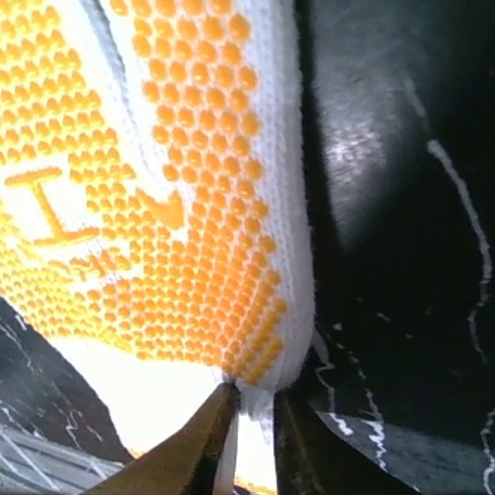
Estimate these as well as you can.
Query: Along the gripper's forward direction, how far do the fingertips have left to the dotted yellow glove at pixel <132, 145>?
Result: Estimated 0.5 inches.
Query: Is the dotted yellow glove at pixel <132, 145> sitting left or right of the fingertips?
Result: From what I can see, left.
